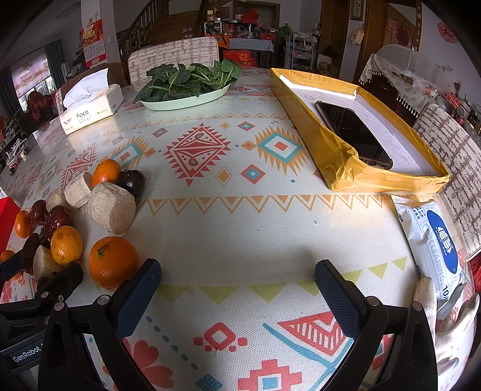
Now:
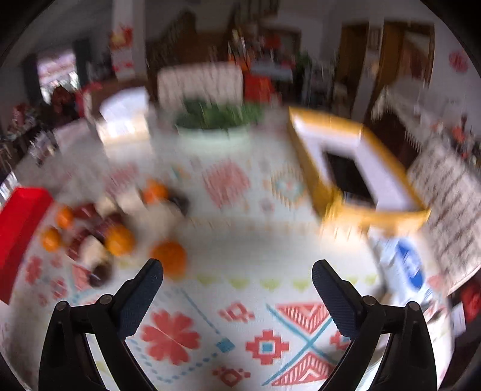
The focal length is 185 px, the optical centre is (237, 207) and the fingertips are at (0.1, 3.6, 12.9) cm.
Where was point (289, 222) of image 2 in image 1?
[287, 192]
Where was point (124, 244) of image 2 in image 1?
[67, 247]
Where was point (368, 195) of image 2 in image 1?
[380, 154]
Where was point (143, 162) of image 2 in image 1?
[102, 144]
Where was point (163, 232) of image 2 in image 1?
[107, 223]
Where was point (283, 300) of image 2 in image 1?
[289, 313]
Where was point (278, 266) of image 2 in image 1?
[276, 260]
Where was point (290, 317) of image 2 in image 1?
[300, 337]
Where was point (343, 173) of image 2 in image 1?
[346, 129]
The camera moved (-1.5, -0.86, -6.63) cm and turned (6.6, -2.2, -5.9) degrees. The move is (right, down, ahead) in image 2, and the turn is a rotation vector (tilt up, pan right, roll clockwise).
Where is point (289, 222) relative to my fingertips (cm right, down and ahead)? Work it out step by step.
Match in image 1: (287, 192)
Lens distortion: small
Without the rotation = (287, 192) rotated by (-6.6, 2.2, 5.9) degrees = (295, 219)
Shift in x = 295 - 289 = 6 px, too small to triangulate
Depth by eye ≈ 21.7 cm
Right of the camera ≈ 6.3 cm
Down from the camera ≈ 1.8 cm
Offset = (right, down, depth) - fingertips = (6.3, 1.8, 21.7) - (0.1, 3.6, 12.9) = (6.2, -1.8, 8.8) cm
Would closing now pinch that exact spot? no
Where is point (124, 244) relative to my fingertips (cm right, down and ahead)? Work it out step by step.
Match in image 1: (67, 247)
Lens distortion: too large to triangulate
Depth by eye ≈ 15.9 cm
Right of the camera ≈ -11.5 cm
Down from the camera ≈ 3.7 cm
Offset = (right, down, depth) - fingertips = (-11.5, 3.7, 15.9) - (0.1, 3.6, 12.9) = (-11.6, 0.1, 3.0) cm
Would closing now pinch that exact spot? no
